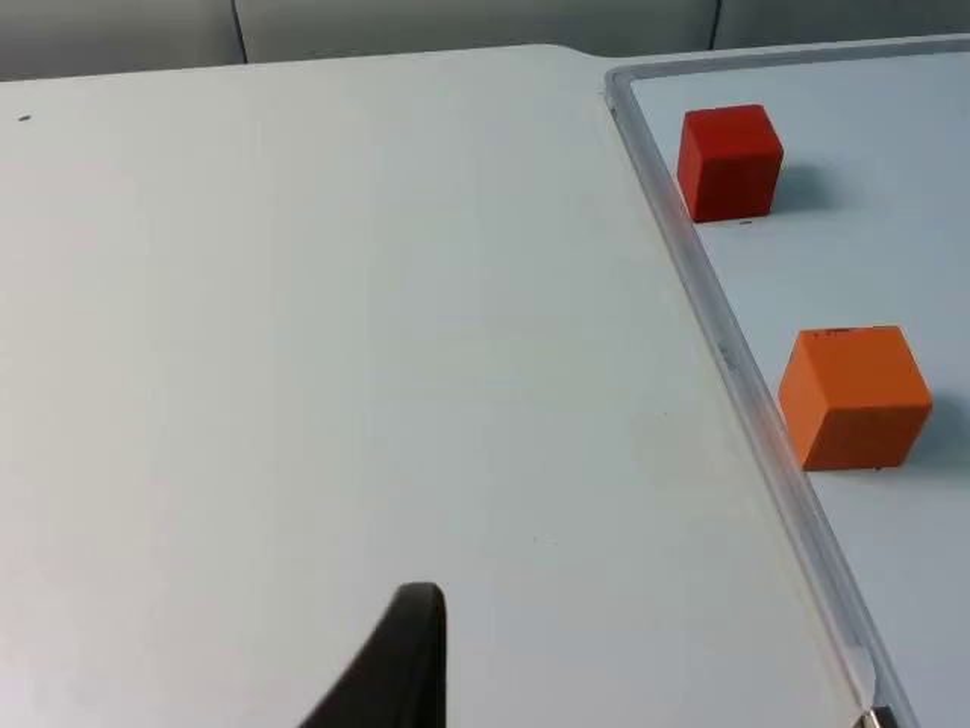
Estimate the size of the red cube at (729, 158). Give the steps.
True size ≈ 6.6 cm
Edge pixels: (724, 109), (735, 217)
Size in the image = √((735 − 724)² + (217 − 109)²) = 109 px
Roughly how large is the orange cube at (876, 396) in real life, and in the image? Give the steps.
True size ≈ 7.3 cm
Edge pixels: (781, 402), (929, 394)
Size in the image = √((929 − 781)² + (402 − 394)²) = 148 px
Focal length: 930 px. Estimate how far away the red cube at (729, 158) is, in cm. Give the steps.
Distance = focal length × true size ÷ size in the image = 930 × 6.6 ÷ 109 = 56.3 cm
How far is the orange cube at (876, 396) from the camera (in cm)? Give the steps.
Distance = focal length × true size ÷ size in the image = 930 × 7.3 ÷ 148 = 45.9 cm
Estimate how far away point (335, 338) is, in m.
0.53
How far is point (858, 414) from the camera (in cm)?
42.5
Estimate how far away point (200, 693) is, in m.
0.39
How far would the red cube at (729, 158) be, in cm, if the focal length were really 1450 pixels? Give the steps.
Distance = focal length × true size ÷ size in the image = 1450 × 6.6 ÷ 109 = 87.8 cm
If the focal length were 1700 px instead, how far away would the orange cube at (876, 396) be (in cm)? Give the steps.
Distance = focal length × true size ÷ size in the image = 1700 × 7.3 ÷ 148 = 83.9 cm
